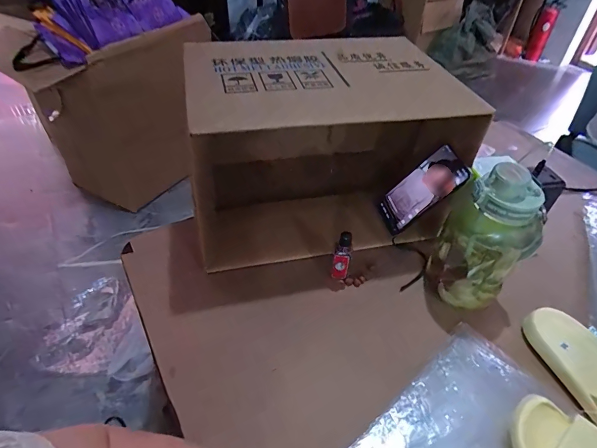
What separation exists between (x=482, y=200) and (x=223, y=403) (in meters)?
0.468

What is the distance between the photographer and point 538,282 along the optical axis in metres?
0.609

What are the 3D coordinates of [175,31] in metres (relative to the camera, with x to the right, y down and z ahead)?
(-0.491, -0.769, 1.507)

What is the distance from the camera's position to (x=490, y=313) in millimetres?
565

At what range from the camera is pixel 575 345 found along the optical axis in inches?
19.78

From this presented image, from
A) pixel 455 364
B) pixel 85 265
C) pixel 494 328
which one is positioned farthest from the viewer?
pixel 85 265

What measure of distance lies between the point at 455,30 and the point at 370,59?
223.2 centimetres

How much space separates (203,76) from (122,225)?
1.363 metres

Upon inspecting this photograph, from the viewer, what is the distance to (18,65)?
4.075 ft

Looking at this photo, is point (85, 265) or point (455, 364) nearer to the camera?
point (455, 364)

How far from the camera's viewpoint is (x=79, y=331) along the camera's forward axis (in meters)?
1.265

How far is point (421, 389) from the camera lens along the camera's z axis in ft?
1.520

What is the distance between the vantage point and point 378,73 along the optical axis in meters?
0.549

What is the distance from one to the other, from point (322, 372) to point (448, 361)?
200 millimetres

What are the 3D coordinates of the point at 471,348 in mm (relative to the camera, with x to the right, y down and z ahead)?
(234, 167, 508)

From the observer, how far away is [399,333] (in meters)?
0.595

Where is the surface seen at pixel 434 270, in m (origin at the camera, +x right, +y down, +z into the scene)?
(0.210, 0.071, 0.579)

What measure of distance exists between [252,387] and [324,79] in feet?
1.544

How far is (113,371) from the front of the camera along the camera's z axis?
3.683ft

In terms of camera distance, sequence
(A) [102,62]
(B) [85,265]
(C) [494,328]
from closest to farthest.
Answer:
(C) [494,328] → (A) [102,62] → (B) [85,265]

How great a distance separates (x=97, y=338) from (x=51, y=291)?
32.7cm

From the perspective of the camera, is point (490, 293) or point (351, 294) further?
point (351, 294)
